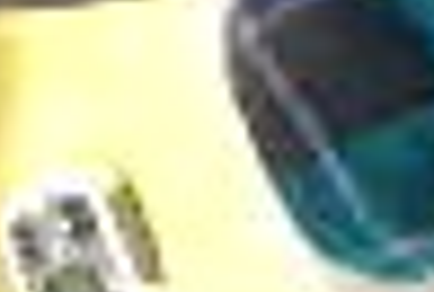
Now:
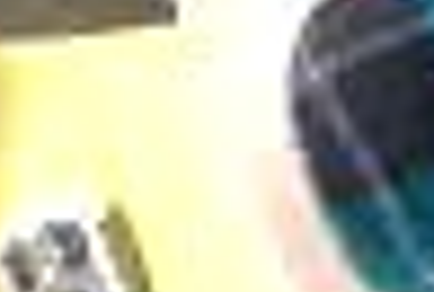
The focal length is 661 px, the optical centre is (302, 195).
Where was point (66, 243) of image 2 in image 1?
[74, 215]
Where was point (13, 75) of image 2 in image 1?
[16, 44]
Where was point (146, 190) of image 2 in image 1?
[154, 160]
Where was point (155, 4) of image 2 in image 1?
out of view
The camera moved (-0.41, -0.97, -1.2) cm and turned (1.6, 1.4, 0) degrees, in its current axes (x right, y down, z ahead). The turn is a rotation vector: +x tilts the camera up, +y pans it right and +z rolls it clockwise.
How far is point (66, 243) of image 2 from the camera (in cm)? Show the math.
In image 1: (74, 215)
Lens distortion: too large to triangulate
Depth by eye ≈ 61.3 cm
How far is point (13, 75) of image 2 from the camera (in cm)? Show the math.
In image 1: (16, 44)
Lens distortion: too large to triangulate
Depth by eye ≈ 61.8 cm
